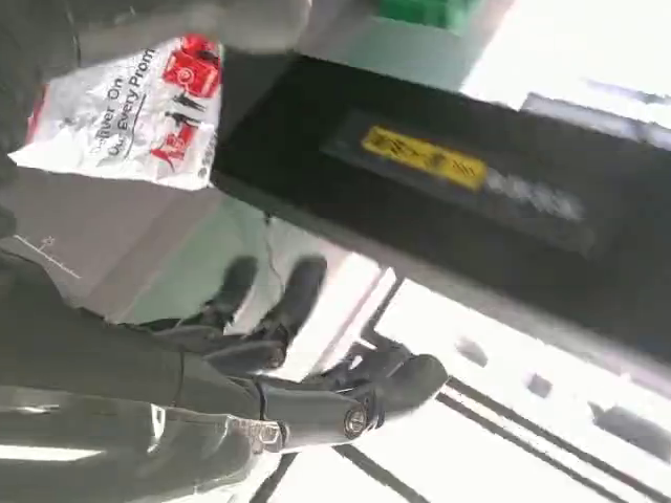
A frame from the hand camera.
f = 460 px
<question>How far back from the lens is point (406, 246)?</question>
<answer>289 mm.</answer>
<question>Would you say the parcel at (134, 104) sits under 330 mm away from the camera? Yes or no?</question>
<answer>Yes.</answer>
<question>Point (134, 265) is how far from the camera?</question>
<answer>364 mm.</answer>
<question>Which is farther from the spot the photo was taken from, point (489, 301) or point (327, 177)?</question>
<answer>Point (327, 177).</answer>
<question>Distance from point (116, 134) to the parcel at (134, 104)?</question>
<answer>19 mm.</answer>
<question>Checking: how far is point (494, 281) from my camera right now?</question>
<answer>263 mm.</answer>
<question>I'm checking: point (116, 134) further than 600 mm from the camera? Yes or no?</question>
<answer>No.</answer>
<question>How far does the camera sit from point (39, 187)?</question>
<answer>270 mm.</answer>
